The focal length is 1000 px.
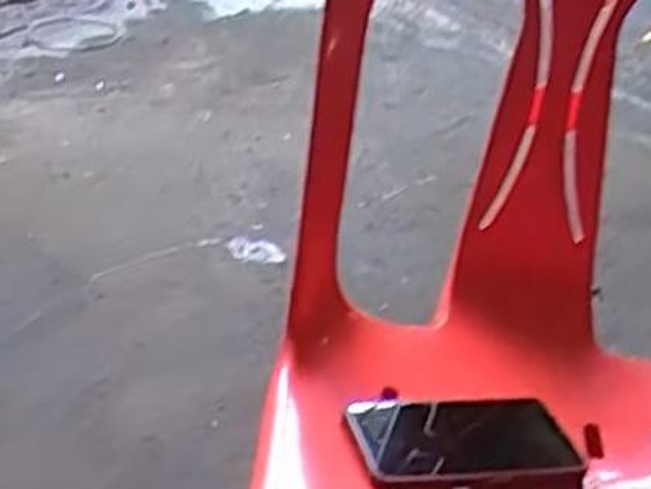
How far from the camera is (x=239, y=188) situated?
5.705 ft

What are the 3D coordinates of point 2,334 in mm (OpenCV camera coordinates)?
(-429, 120, 1320)

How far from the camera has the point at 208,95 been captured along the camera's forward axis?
2.083m

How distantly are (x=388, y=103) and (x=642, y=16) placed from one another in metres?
0.888

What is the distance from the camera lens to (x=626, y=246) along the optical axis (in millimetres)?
1723

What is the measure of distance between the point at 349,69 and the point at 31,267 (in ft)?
2.896

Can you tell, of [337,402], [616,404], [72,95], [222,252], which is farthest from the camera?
[72,95]

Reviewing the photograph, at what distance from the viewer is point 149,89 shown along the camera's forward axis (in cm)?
192.6

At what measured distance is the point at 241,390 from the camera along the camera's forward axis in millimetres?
1222

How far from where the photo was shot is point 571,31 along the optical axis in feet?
2.549

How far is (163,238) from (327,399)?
2.951 ft

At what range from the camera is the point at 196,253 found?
1.538 m

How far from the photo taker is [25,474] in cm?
111.4

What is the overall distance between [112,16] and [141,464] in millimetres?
1547

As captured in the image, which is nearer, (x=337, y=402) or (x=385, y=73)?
(x=337, y=402)

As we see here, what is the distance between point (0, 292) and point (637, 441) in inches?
37.27

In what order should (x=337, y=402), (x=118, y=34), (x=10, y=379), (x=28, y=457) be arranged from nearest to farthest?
1. (x=337, y=402)
2. (x=28, y=457)
3. (x=10, y=379)
4. (x=118, y=34)

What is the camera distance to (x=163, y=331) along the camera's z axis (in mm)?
1414

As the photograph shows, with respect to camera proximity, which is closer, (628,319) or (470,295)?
(470,295)

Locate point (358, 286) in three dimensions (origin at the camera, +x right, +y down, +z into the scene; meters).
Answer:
(0.051, 0.064, 1.549)

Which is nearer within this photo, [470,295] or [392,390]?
[392,390]

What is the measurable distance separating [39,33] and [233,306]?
1077 mm

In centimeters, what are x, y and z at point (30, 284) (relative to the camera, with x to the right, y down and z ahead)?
(-42.5, 5.8, 143.2)
